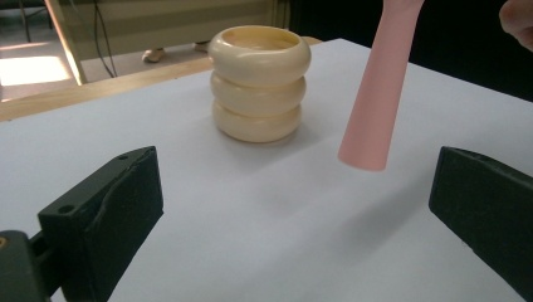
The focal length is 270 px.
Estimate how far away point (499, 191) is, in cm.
7.2
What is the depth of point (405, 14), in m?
0.160
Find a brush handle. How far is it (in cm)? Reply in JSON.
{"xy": [368, 127], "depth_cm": 16.9}
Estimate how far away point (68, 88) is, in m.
0.403
